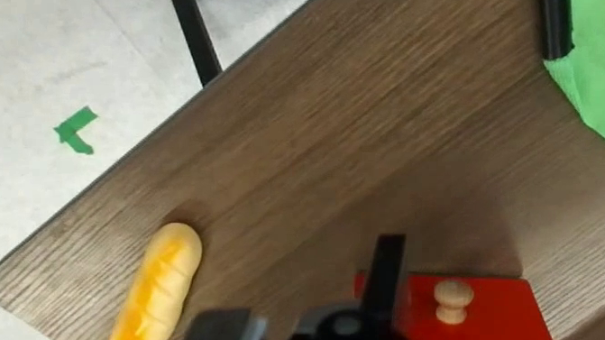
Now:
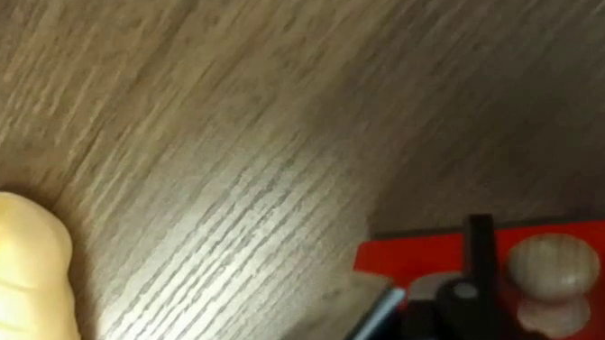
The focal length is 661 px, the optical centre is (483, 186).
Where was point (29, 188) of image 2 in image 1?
[191, 222]
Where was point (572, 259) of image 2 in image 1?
[463, 291]
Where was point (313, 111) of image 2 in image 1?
[350, 206]
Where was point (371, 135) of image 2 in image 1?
[374, 221]
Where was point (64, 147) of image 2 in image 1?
[218, 205]
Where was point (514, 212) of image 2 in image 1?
[434, 267]
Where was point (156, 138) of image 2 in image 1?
[268, 207]
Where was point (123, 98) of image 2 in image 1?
[259, 187]
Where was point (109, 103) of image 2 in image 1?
[251, 188]
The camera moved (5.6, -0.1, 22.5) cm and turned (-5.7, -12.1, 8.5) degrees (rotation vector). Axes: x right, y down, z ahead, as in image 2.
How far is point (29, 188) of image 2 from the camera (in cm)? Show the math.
In image 1: (191, 222)
Lens distortion: small
Corrected for the turn = (191, 222) rotated by (5.7, 12.1, -8.5) degrees = (349, 186)
Shift in x = 349 - 29 = 320 px
Pixels from centre = 349 - 483 = -134 px
Depth = (focal length · move right - pixels from centre · move ahead) / shift = (661 · 5.6 - (-134) · 22.5) / 320 = (3701.6 - (-3015)) / 320 = 6716.6 / 320 = 21.0 cm
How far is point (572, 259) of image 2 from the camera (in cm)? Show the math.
In image 1: (463, 291)
Lens distortion: small
Corrected for the turn = (463, 291) rotated by (5.7, 12.1, -8.5) degrees = (614, 217)
Shift in x = 614 - 572 = 42 px
Pixels from centre = 614 - 483 = 131 px
Depth = (focal length · move right - pixels from centre · move ahead) / shift = (661 · 5.6 - 131 · 22.5) / 42 = (3701.6 - 2947.5) / 42 = 754.1 / 42 = 18.0 cm
